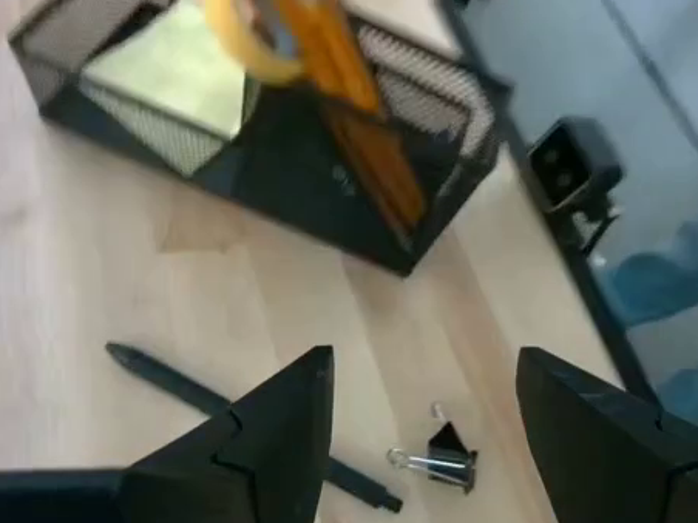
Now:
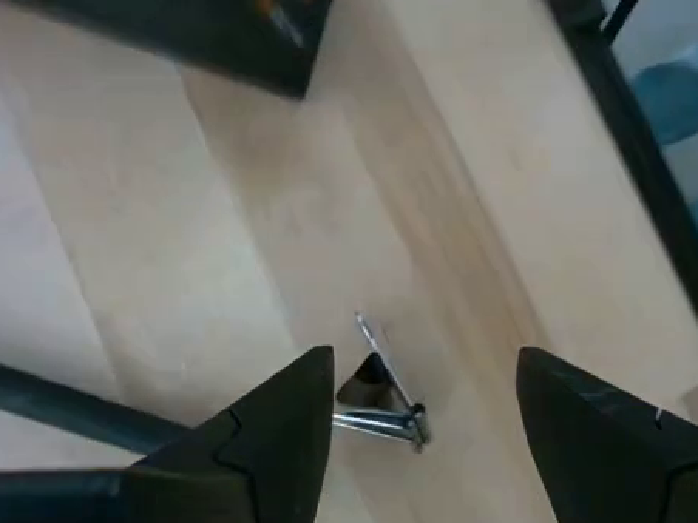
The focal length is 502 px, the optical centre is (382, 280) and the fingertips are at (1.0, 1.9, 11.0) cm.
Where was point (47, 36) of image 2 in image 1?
[277, 234]
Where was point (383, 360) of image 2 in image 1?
[452, 424]
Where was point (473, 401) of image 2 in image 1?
[502, 471]
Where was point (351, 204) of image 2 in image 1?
[430, 340]
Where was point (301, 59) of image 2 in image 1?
[409, 259]
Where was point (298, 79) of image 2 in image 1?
[406, 269]
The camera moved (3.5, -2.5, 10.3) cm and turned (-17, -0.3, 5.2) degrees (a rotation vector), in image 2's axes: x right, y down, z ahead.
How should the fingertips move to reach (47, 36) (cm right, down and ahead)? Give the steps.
Same point in image 1: (277, 234)
Lens distortion: small
Corrected for the turn = (277, 234) rotated by (17, 0.3, -5.2) degrees = (261, 86)
Disparity in x = 261 - 47 = 214 px
Pixels from centre = 261 - 382 = -121 px
Depth = (focal length × move right - pixels from centre × move ahead) / disparity = (502 × 3.5 - (-121) × 10.3) / 214 = (1757 - (-1246.3)) / 214 = 3003.3 / 214 = 14.0 cm
Right of the camera ≈ -9.5 cm
Down from the camera ≈ -7.0 cm
From the fingertips = (right, down, depth) - fingertips = (-9.5, -7.0, 14.0) - (1.0, 1.9, 11.0) = (-10.5, -8.9, 3.0) cm
Between the fingers? no
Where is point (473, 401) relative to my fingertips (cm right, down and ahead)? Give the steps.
Same point in image 1: (502, 471)
Lens distortion: small
Corrected for the turn = (502, 471) rotated by (17, 0.3, -5.2) degrees = (507, 303)
Disparity in y = 303 - 401 = -98 px
Pixels from centre = 303 - 280 = 23 px
Depth = (focal length × move down - pixels from centre × move ahead) / disparity = (502 × (-2.5) - 23 × 10.3) / (-98) = (-1255 - 236.9) / (-98) = -1491.9 / (-98) = 15.2 cm
Right of the camera = (x - centre x) × depth / focal length = (473 - 382) × 15.2 / 502 = 2.8 cm
Down from the camera = (y - centre y) × depth / focal length = (401 - 280) × 15.2 / 502 = 3.7 cm
From the fingertips = (right, down, depth) - fingertips = (2.8, 3.7, 15.2) - (1.0, 1.9, 11.0) = (1.8, 1.8, 4.2) cm
Between the fingers? no
